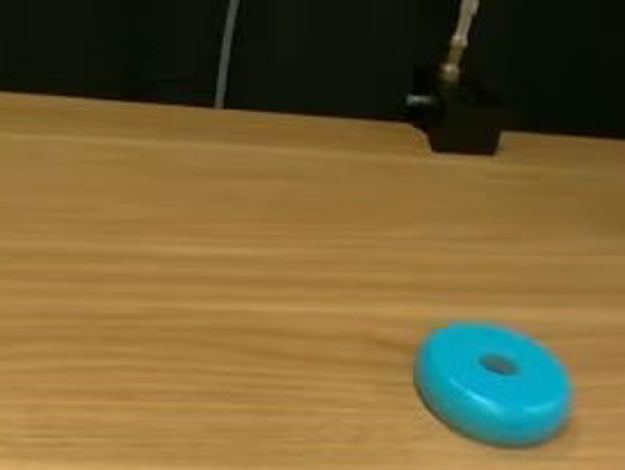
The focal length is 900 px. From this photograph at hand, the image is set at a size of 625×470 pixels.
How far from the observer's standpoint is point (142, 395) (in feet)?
1.11

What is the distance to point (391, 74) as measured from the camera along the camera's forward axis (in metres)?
0.73

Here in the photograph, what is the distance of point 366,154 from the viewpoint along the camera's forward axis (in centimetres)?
59.3

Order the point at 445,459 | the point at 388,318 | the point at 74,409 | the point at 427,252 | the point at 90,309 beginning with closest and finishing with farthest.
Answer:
the point at 74,409 → the point at 445,459 → the point at 90,309 → the point at 388,318 → the point at 427,252

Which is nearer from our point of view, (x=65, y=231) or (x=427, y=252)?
(x=65, y=231)

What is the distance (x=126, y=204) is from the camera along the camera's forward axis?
472 mm

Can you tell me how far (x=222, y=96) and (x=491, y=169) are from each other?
0.22m

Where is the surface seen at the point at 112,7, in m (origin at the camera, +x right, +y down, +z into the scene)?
(-0.150, -0.170, 0.663)

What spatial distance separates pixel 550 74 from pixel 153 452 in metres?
0.57

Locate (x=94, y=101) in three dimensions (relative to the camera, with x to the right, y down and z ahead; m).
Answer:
(-0.145, -0.089, 0.585)

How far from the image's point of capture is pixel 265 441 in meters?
0.33

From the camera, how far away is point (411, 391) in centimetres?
37.9

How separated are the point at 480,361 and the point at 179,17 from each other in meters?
0.41

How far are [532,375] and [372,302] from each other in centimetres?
8.9

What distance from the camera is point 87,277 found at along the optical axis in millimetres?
402

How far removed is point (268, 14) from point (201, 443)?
1.449ft

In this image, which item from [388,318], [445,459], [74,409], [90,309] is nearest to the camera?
[74,409]

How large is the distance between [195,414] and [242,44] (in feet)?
1.38

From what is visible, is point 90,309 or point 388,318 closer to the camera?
point 90,309

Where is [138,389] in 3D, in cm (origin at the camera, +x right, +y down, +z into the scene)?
(-6.8, 6.0, 34.2)

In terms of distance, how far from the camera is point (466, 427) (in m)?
0.35

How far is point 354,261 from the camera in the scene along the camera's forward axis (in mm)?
464
